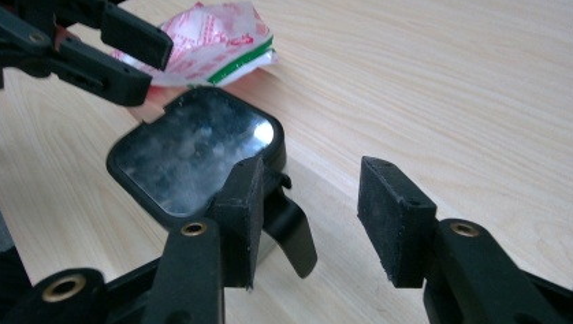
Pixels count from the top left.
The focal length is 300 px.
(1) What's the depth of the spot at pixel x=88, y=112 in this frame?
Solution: 12.0 inches, roughly.
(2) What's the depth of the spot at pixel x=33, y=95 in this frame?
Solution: 13.1 inches, roughly.
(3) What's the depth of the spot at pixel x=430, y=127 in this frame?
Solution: 9.8 inches, roughly.
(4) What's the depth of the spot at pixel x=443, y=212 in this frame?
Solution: 8.0 inches, roughly.
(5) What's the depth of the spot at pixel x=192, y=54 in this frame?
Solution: 11.0 inches, roughly.
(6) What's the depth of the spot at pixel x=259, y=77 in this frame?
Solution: 12.3 inches, roughly.
